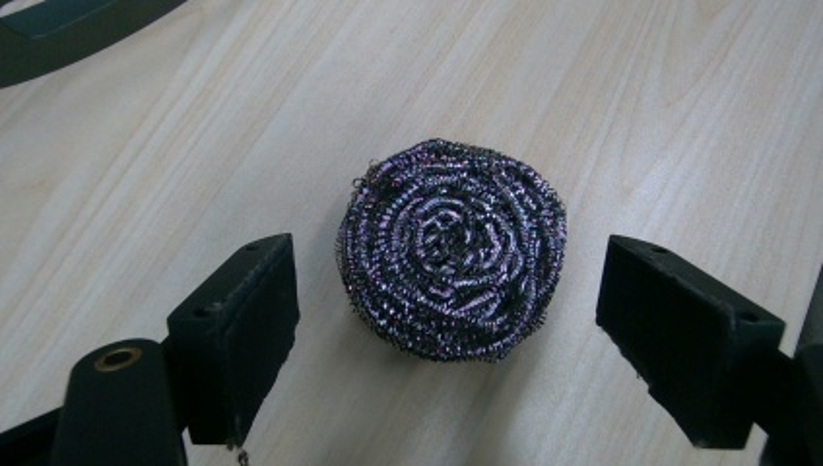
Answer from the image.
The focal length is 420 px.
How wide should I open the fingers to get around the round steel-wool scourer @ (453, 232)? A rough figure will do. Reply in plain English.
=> That'd be about 5 centimetres.
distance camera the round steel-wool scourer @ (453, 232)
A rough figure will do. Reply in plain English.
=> About 10 centimetres.
